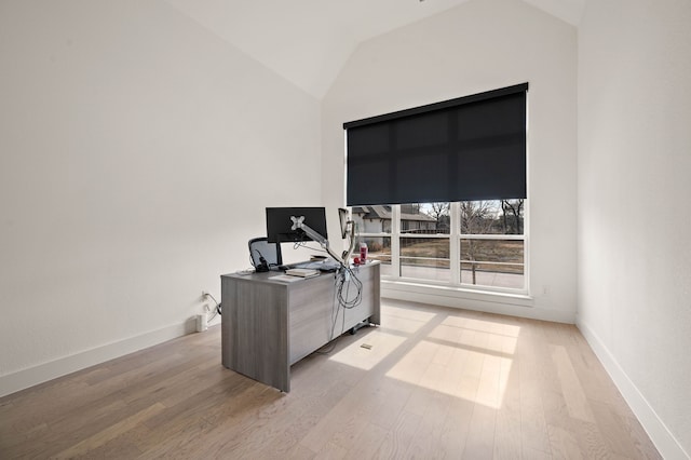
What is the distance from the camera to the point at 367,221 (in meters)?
4.94

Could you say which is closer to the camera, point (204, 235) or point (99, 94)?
point (99, 94)

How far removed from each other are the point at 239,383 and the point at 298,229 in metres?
1.28

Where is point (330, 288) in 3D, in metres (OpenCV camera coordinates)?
(-0.13, 0.53, 2.57)

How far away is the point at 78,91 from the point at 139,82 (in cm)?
53

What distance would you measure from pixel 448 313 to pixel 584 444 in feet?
7.23

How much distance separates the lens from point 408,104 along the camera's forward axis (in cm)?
430

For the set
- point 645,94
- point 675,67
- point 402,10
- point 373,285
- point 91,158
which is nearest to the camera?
point 675,67

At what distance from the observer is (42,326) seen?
2.23 m

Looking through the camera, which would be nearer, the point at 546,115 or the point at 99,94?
the point at 99,94

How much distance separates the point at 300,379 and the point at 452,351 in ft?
4.70

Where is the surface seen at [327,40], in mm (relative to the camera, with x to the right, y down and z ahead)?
(-272, -2892, 4344)

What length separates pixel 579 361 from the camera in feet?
8.09

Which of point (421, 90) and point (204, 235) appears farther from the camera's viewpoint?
point (421, 90)

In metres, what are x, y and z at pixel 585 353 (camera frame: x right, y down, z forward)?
(2.19, 1.13, 2.60)

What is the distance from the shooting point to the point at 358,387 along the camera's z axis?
2102 mm

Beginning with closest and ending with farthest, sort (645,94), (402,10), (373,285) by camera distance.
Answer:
(645,94) → (373,285) → (402,10)

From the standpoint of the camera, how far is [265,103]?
412 centimetres

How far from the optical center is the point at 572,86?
3277 millimetres

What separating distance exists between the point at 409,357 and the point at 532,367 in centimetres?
100

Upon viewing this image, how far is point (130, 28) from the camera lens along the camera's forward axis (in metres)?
2.70

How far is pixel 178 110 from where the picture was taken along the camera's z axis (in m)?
3.10

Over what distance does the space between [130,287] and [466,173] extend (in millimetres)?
4097
